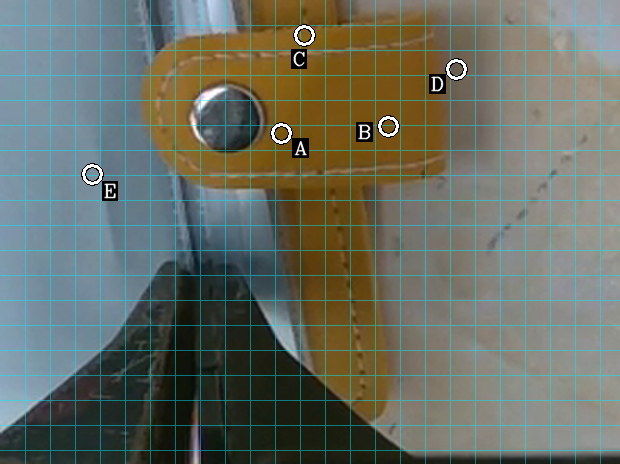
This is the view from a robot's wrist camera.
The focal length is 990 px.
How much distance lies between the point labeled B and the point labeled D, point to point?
The segment joining the point labeled B and the point labeled D has a length of 1.8 centimeters.
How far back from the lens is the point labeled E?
The point labeled E is at a depth of 14.6 centimeters.
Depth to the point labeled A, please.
Relative to the camera, the point labeled A sits at a depth of 13.0 centimeters.
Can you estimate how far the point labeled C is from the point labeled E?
Going straight from the point labeled E to the point labeled C covers 4.1 centimeters.
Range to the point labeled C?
The depth of the point labeled C is 12.7 centimeters.
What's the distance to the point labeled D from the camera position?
The distance between the lens and the point labeled D is 14.0 centimeters.
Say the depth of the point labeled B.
Looking through the camera, the point labeled B is about 12.9 centimeters away.
